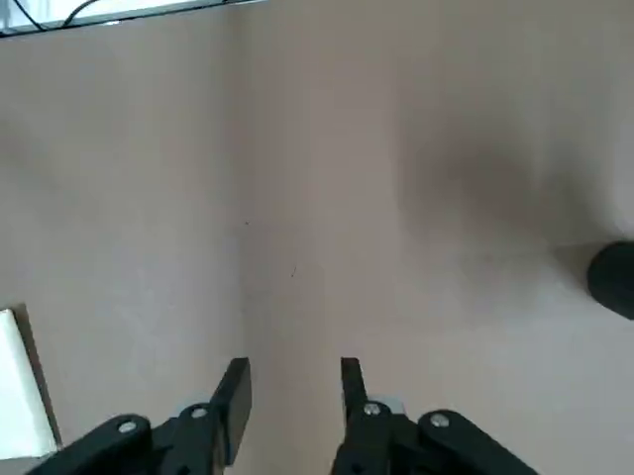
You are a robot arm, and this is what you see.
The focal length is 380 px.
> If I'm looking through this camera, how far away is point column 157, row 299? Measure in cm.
I'd say 58.5 cm.
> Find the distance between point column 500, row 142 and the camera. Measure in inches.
19.4 in, roughly.
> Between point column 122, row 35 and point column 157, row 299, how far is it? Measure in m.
Close to 0.384 m.
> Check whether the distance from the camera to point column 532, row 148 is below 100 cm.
yes
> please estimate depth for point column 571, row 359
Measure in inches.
Approximately 20.6 in.
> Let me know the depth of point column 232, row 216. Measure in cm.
Approximately 55.2 cm.
